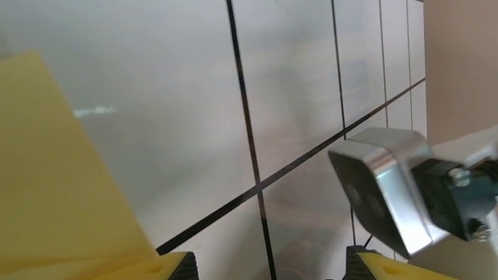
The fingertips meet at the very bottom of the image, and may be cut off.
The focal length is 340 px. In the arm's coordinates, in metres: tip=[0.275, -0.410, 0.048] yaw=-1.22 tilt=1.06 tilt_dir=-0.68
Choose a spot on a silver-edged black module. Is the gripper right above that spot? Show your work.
Silver-edged black module: pixel (384, 186)
Going straight down, the gripper lands at: (182, 246)
Offset right in the image ≈ 0.034 m
Offset up in the image ≈ 0.021 m
Image right, in the arm's axes = (cos(yaw), sin(yaw)) = (cos(-1.22), sin(-1.22)) = (0.344, -0.939)
Image up, in the arm's axes = (-sin(yaw), cos(yaw)) = (0.939, 0.344)
Move = offset right · image right + offset up · image up = 0.034 · (0.344, -0.939) + 0.021 · (0.939, 0.344) = (0.031, -0.025) m
Goal = tip + move = (0.275, -0.410) + (0.031, -0.025) = (0.306, -0.435) m
Length of the move = √(0.031² + (-0.025)²) = 0.040 m
Lined up (within 0.02 m)? 0.040 ≥ 0.02, so no
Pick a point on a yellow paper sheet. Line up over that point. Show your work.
Yellow paper sheet: pixel (51, 195)
Going straight down, the gripper lands at: (182, 246)
Offset right in the image ≈ -0.042 m
Offset up in the image ≈ 0.023 m
Image right, in the arm's axes = (cos(yaw), sin(yaw)) = (cos(-1.22), sin(-1.22)) = (0.344, -0.939)
Image up, in the arm's axes = (-sin(yaw), cos(yaw)) = (0.939, 0.344)
Move = offset right · image right + offset up · image up = -0.042 · (0.344, -0.939) + 0.023 · (0.939, 0.344) = (0.007, 0.047) m
Goal = tip + move = (0.275, -0.410) + (0.007, 0.047) = (0.282, -0.363) m
Length of the move = √(0.007² + 0.047²) = 0.048 m
Already lined up (within 0.02 m)? 0.048 ≥ 0.02, so no
